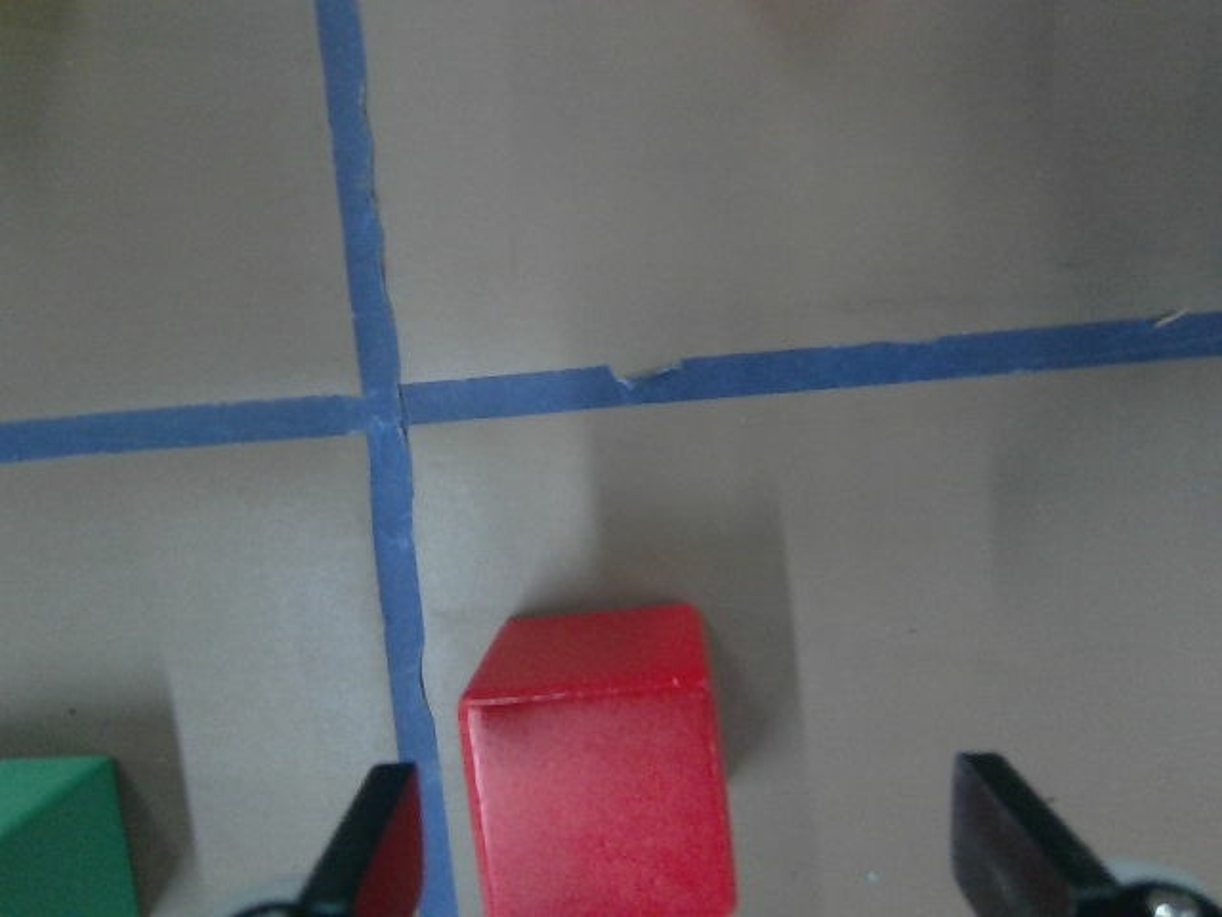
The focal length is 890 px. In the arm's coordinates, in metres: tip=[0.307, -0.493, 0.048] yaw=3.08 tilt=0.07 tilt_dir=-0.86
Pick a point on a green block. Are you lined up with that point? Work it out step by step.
Green block: at (65, 868)
Going straight down, the gripper lands at: (679, 761)
Gap right in the image: about -0.141 m
Gap up in the image: about -0.036 m
Image right, in the arm's axes = (cos(yaw), sin(yaw)) = (cos(3.08), sin(3.08)) = (-0.998, 0.062)
Image up, in the arm's axes = (-sin(yaw), cos(yaw)) = (-0.062, -0.998)
Move = gap right * image right + gap up * image up = -0.141 * (-0.998, 0.062) + (-0.036) * (-0.062, -0.998) = (0.143, 0.027) m
Target = tip + move = (0.307, -0.493) + (0.143, 0.027) = (0.450, -0.466) m
Distance to move = sqrt(0.143^2 + 0.027^2) = 0.146 m
Lined up (within 0.02 m)? 0.146 >= 0.02, so no
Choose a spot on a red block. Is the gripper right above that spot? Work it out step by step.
Red block: at (587, 715)
Going straight down, the gripper lands at: (679, 761)
Gap right in the image: about -0.017 m
Gap up in the image: about 0.009 m
Image right, in the arm's axes = (cos(yaw), sin(yaw)) = (cos(3.08), sin(3.08)) = (-0.998, 0.062)
Image up, in the arm's axes = (-sin(yaw), cos(yaw)) = (-0.062, -0.998)
Move = gap right * image right + gap up * image up = -0.017 * (-0.998, 0.062) + 0.009 * (-0.062, -0.998) = (0.016, -0.010) m
Target = tip + move = (0.307, -0.493) + (0.016, -0.010) = (0.323, -0.503) m
Distance to move = sqrt(0.016^2 + (-0.010)^2) = 0.019 m
Lined up (within 0.02 m)? 0.019 < 0.02, so yes
